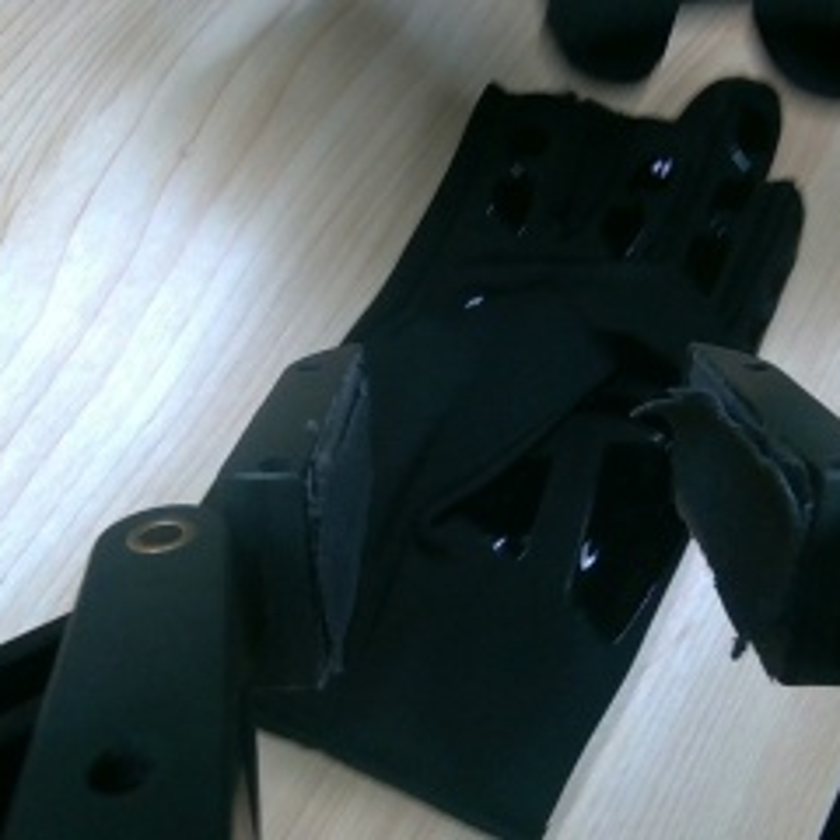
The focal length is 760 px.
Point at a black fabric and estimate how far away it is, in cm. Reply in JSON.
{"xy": [600, 253], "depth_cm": 20.2}
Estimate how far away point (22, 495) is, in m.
0.178
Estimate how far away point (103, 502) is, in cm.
18.0
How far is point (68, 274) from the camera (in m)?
0.194
